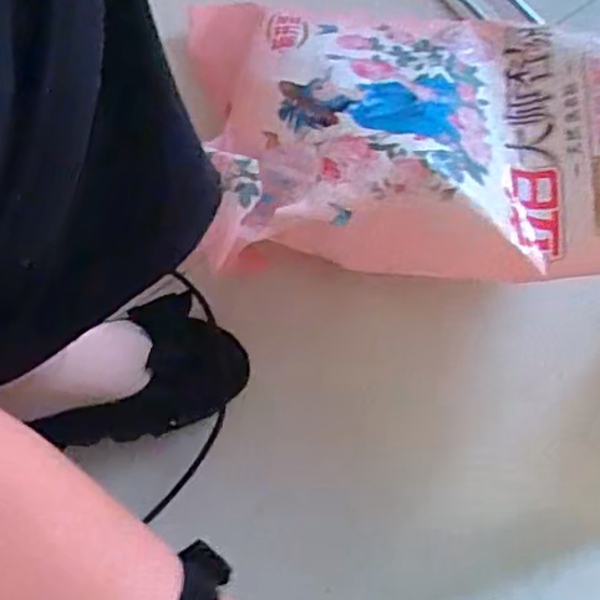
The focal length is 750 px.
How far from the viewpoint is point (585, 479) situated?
571 mm

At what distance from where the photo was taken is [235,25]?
2.128 feet

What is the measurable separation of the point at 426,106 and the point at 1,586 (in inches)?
15.96

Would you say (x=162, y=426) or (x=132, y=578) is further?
(x=162, y=426)

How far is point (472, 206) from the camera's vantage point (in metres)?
0.498

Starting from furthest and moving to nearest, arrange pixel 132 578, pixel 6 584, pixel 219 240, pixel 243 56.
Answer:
pixel 243 56 > pixel 219 240 > pixel 132 578 > pixel 6 584

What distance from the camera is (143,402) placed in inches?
20.94

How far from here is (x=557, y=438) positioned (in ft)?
1.876

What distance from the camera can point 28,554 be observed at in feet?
0.871

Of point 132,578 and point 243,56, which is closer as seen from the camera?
point 132,578

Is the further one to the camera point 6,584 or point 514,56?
point 514,56

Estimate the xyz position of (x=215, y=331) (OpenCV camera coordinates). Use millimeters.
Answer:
(-65, 24, 580)

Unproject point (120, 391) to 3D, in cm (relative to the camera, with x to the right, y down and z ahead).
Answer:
(-12.4, 6.3, 52.4)

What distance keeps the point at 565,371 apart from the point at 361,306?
166mm

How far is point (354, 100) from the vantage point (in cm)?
54.0

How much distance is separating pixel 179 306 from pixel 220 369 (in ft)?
0.212

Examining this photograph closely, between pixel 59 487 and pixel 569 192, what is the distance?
15.34 inches

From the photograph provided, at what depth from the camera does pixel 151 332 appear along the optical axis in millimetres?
556

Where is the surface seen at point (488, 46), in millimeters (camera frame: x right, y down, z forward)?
(159, -214, 615)

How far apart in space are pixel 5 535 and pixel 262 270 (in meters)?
0.332

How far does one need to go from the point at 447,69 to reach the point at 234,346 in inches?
10.76

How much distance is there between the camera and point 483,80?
0.584 m

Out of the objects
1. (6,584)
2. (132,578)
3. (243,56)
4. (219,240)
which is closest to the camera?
(6,584)
